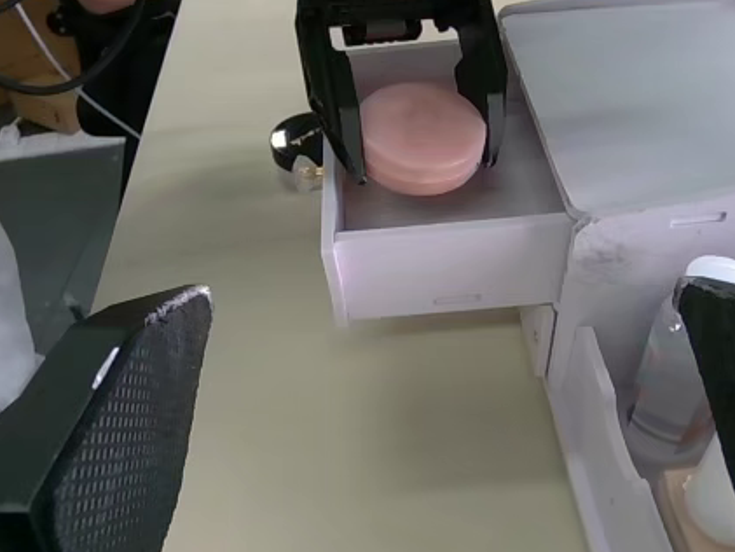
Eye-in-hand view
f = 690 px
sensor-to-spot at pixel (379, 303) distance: 283 mm
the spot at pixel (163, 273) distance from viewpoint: 409 mm
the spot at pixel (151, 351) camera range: 79 mm
